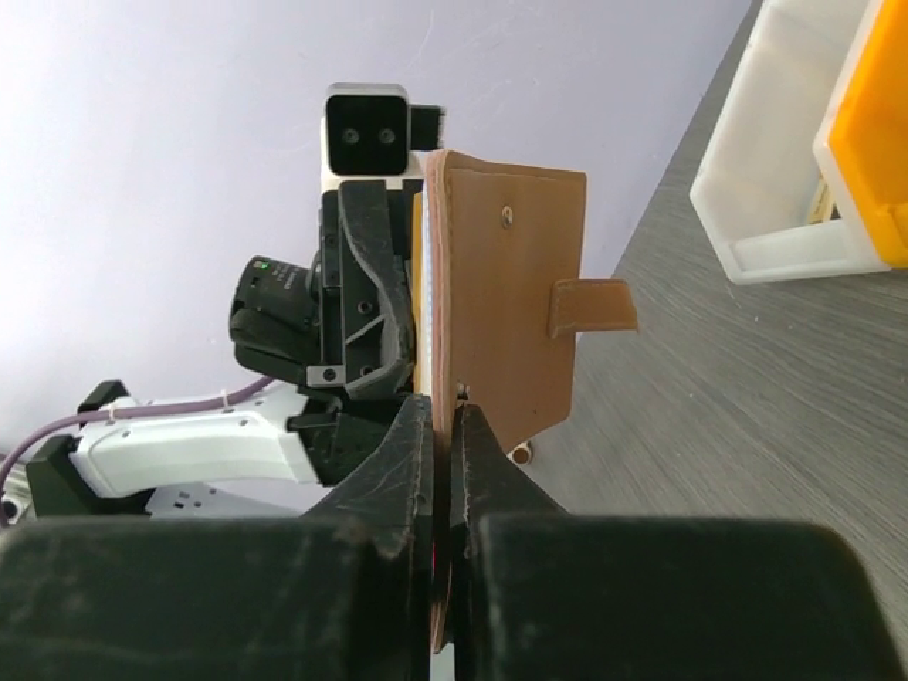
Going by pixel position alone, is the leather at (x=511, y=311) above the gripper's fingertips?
Yes.
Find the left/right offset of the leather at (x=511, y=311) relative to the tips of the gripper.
Right: 1.6 centimetres.
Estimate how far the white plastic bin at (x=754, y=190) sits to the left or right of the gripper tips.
Right: 18.8 centimetres.
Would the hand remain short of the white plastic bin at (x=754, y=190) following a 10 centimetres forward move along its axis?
Yes.
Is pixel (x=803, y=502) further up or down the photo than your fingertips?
Down.
